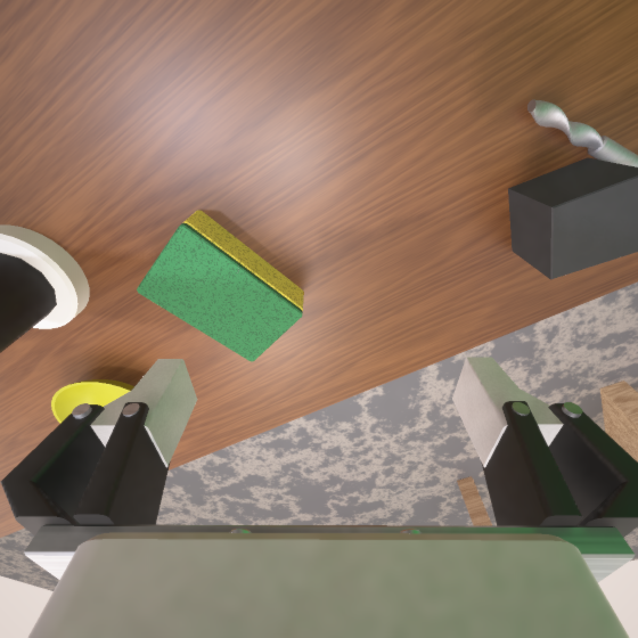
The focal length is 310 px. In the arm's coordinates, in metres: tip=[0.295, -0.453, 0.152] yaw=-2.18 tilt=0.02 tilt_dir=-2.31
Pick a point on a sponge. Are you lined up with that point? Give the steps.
Sponge: pixel (222, 287)
Spot straight below the gripper: (319, 236)
Gap right in the image ≈ -0.074 m
Gap up in the image ≈ -0.025 m
Image right, in the arm's axes = (cos(yaw), sin(yaw)) = (cos(-2.18), sin(-2.18)) = (-0.572, -0.820)
Image up, in the arm's axes = (-sin(yaw), cos(yaw)) = (0.820, -0.572)
Move = gap right × image right + gap up × image up = -0.074 × (-0.572, -0.820) + (-0.025) × (0.820, -0.572) = (0.022, 0.075) m
Goal = tip + move = (0.295, -0.453) + (0.022, 0.075) = (0.317, -0.378) m
Length of the move = √(0.022² + 0.075²) = 0.078 m
Lined up (within 0.02 m)? 0.078 ≥ 0.02, so no
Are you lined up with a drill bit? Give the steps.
Drill bit: pixel (581, 135)
Spot straight below the gripper: (319, 236)
Gap right in the image ≈ 0.176 m
Gap up in the image ≈ 0.070 m
Image right, in the arm's axes = (cos(yaw), sin(yaw)) = (cos(-2.18), sin(-2.18)) = (-0.572, -0.820)
Image up, in the arm's axes = (-sin(yaw), cos(yaw)) = (0.820, -0.572)
Move = gap right × image right + gap up × image up = 0.176 × (-0.572, -0.820) + 0.070 × (0.820, -0.572) = (-0.043, -0.184) m
Goal = tip + move = (0.295, -0.453) + (-0.043, -0.184) = (0.252, -0.637) m
Length of the move = √((-0.043)² + (-0.184)²) = 0.189 m
Lined up (within 0.02 m)? 0.189 ≥ 0.02, so no
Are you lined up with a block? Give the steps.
Block: pixel (575, 217)
Spot straight below the gripper: (319, 236)
Gap right in the image ≈ 0.159 m
Gap up in the image ≈ 0.029 m
Image right, in the arm's axes = (cos(yaw), sin(yaw)) = (cos(-2.18), sin(-2.18)) = (-0.572, -0.820)
Image up, in the arm's axes = (-sin(yaw), cos(yaw)) = (0.820, -0.572)
Move = gap right × image right + gap up × image up = 0.159 × (-0.572, -0.820) + 0.029 × (0.820, -0.572) = (-0.067, -0.147) m
Goal = tip + move = (0.295, -0.453) + (-0.067, -0.147) = (0.228, -0.600) m
Length of the move = √((-0.067)² + (-0.147)²) = 0.162 m
Lined up (within 0.02 m)? 0.162 ≥ 0.02, so no
